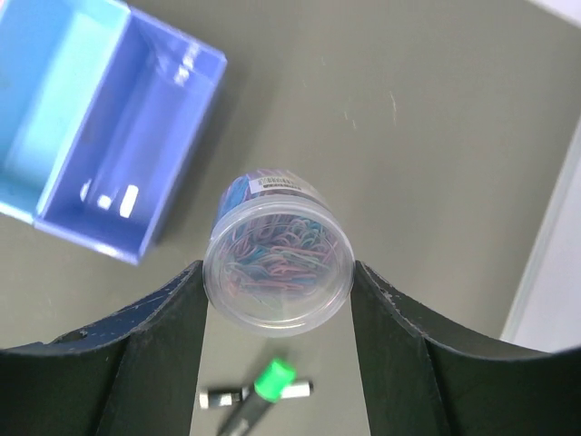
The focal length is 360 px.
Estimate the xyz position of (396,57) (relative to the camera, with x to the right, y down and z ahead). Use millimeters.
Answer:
(106, -163, 353)

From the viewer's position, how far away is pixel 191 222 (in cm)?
33.6

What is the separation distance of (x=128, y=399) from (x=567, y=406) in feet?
0.24

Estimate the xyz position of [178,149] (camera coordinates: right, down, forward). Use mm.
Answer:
(-103, -66, 328)

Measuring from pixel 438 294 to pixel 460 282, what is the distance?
29 millimetres

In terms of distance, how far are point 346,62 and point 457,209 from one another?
0.19 metres

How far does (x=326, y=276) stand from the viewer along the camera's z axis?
15.1 centimetres

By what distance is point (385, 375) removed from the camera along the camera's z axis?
9.9 centimetres

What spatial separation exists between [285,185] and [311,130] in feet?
0.68

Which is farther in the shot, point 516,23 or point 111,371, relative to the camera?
point 516,23

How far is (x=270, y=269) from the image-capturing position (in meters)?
0.15

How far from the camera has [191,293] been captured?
0.12 m

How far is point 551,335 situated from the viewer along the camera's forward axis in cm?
39.4

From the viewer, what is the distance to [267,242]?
147 millimetres

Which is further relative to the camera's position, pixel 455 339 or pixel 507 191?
pixel 507 191

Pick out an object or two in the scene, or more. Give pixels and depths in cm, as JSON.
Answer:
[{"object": "purple tray", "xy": [128, 154], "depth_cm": 32.2}, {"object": "green-capped marker", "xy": [270, 384], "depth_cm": 32.8}]

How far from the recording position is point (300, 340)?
35.9cm

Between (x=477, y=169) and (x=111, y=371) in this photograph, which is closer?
(x=111, y=371)
